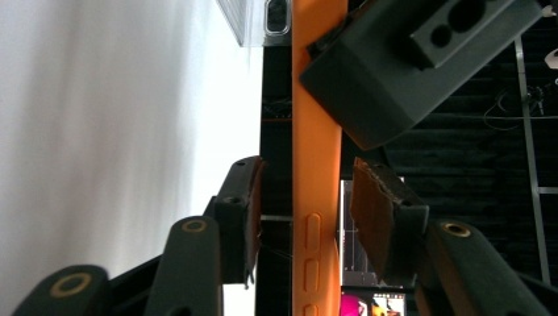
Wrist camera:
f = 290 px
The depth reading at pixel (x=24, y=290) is 9.5 centimetres.
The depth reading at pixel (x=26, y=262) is 9.5 centimetres.
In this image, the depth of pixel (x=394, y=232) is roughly 7.6 centimetres.
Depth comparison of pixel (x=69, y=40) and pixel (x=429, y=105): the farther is pixel (x=69, y=40).
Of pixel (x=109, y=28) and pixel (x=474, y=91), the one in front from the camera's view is pixel (x=109, y=28).
